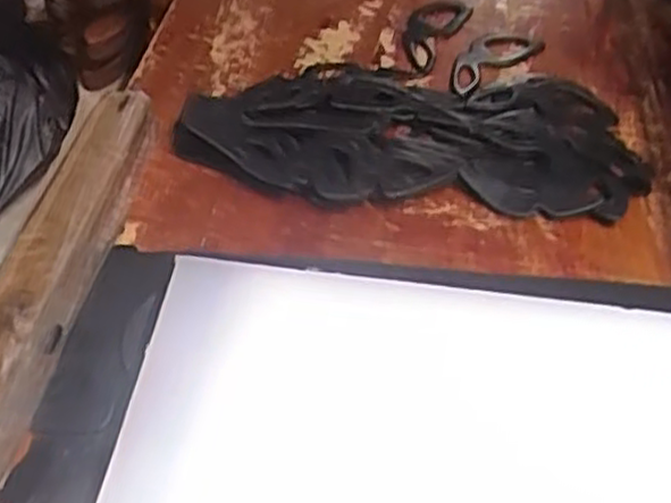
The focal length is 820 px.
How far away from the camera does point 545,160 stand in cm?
52.8

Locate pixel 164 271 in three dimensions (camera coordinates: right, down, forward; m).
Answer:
(-0.094, 0.011, 0.454)

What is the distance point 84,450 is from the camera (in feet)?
1.240

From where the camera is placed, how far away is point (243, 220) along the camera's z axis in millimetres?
496

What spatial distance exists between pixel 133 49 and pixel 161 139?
1.222ft

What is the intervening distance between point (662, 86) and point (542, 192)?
186 mm

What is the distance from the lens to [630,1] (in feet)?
2.262

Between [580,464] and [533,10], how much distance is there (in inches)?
16.90

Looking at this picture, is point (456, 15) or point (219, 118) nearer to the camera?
point (219, 118)

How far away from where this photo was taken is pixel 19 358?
0.390 meters

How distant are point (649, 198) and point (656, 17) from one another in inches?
9.10

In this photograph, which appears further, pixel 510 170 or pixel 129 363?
pixel 510 170

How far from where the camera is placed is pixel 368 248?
483mm

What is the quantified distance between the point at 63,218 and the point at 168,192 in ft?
0.252

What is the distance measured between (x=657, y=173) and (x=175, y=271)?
331 millimetres

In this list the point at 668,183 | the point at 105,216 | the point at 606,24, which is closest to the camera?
the point at 105,216

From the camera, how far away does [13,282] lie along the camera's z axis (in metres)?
0.422

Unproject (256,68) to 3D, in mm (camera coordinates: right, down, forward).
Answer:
(-60, -139, 623)

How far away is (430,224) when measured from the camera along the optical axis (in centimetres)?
51.0

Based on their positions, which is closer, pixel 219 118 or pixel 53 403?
pixel 53 403

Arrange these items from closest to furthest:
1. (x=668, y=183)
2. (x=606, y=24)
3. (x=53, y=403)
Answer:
(x=53, y=403), (x=668, y=183), (x=606, y=24)

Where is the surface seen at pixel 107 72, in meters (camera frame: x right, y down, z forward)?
(-0.249, -0.196, 0.901)

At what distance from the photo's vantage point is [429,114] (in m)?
0.559
